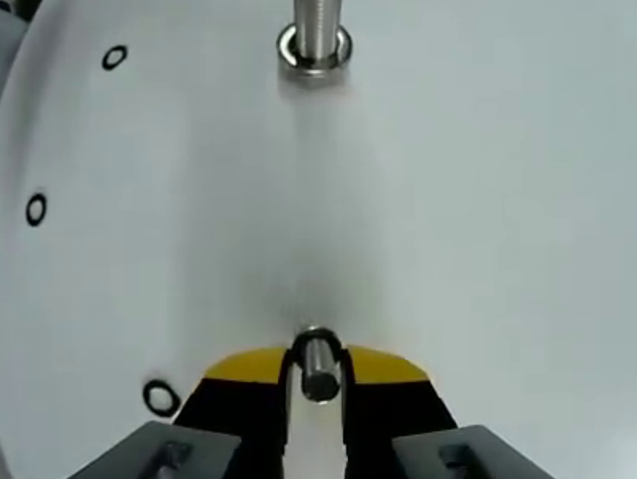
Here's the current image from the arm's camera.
[request] Which is nearer to us in this shot, the point at (432, 0) or the point at (332, 312)?
[reply] The point at (332, 312)
[request] Report the point-to-point distance between the point at (432, 0) and the point at (545, 436). Report lengths in cm.
[reply] 26.0 centimeters
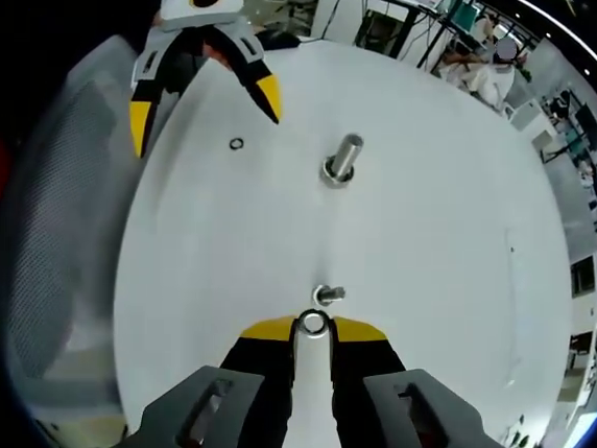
[request] Which is nearer to us in this shot, the point at (313, 31) or the point at (267, 119)?
[reply] The point at (267, 119)
[request] Report the point-to-point distance between the point at (409, 203) and the point at (416, 323). Report lengths in cm.
[reply] 14.3 centimeters
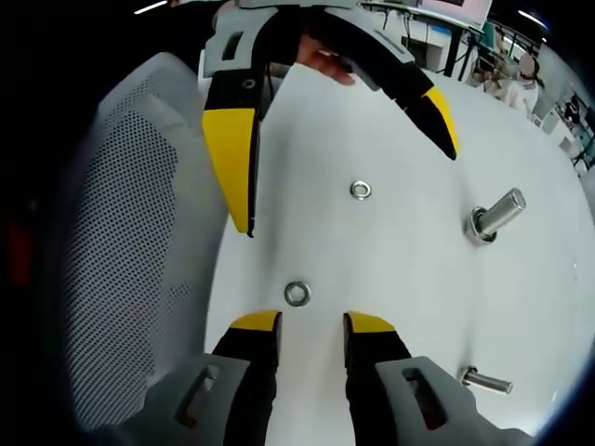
[request] Which is nearer to us in this shot, the point at (372, 112) or the washer at pixel (297, 294)?
[reply] The washer at pixel (297, 294)
[request] Report the point-to-point distance between the washer at pixel (297, 294) and the point at (405, 137). Report lengths in cm.
[reply] 19.7 centimeters
